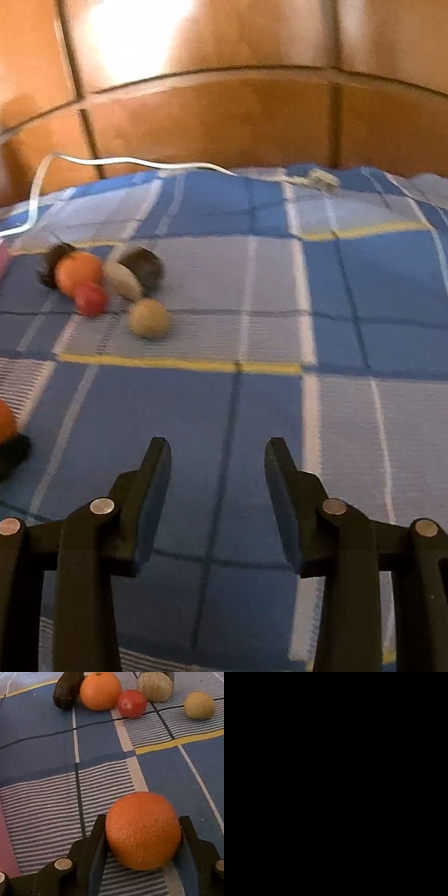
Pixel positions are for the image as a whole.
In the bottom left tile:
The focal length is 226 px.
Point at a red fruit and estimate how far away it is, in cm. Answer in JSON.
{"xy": [132, 704], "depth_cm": 18.4}
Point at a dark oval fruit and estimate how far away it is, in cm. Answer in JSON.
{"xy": [68, 687], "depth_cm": 19.4}
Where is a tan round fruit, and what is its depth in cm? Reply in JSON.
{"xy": [199, 705], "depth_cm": 17.9}
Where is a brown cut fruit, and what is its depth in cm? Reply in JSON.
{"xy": [155, 686], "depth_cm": 19.8}
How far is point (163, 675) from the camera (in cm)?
19.2
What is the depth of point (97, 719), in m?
0.200
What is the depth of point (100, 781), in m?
0.151
